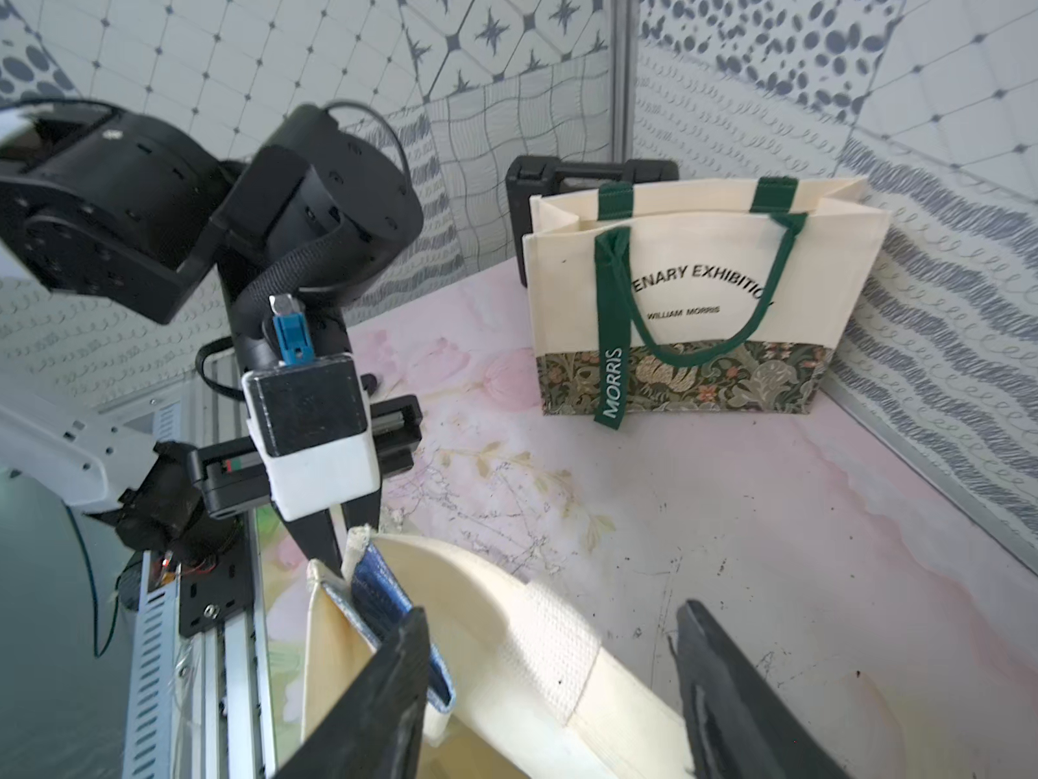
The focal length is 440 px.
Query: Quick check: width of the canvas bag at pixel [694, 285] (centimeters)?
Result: Roughly 33.7 cm.
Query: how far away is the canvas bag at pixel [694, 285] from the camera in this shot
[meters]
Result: Roughly 0.467 m.
